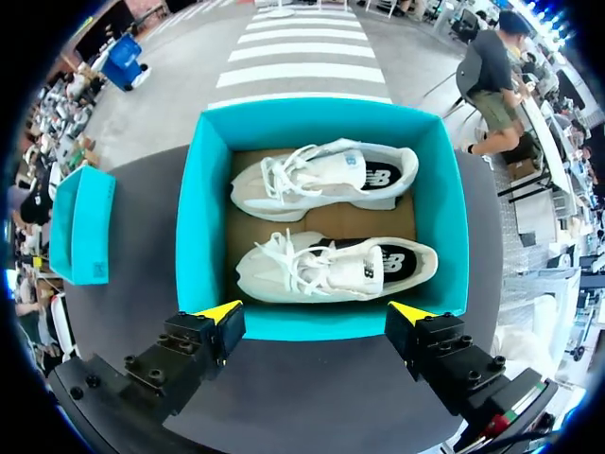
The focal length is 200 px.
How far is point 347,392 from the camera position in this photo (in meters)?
0.310

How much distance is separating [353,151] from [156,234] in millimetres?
421

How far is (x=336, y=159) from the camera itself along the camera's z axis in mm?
261

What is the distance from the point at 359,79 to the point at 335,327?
178.9 cm

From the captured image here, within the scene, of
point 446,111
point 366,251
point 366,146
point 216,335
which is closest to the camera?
point 216,335

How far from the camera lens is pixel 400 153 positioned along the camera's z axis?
0.253 metres

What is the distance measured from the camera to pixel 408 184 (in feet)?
0.851

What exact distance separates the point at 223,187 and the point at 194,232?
118 millimetres

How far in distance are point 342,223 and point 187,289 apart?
26.3 cm

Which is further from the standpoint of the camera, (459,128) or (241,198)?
(459,128)

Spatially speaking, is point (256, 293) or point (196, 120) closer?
point (256, 293)

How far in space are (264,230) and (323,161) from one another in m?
0.155

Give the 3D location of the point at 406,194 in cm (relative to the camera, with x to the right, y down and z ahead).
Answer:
(17.4, -7.4, 35.3)

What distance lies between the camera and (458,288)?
21.8 cm

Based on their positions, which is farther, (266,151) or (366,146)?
(266,151)

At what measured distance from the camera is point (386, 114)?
245mm

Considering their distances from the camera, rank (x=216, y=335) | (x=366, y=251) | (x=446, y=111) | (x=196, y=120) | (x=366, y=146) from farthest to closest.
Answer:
(x=446, y=111) → (x=196, y=120) → (x=366, y=146) → (x=366, y=251) → (x=216, y=335)

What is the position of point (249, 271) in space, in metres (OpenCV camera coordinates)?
(-0.095, 0.056, 0.269)

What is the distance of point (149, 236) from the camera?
1.082 ft

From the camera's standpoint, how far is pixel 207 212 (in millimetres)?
263

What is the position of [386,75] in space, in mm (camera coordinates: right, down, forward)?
(637, -1431, 1306)

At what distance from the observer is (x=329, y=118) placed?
26.2cm

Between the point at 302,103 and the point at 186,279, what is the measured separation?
0.894 ft
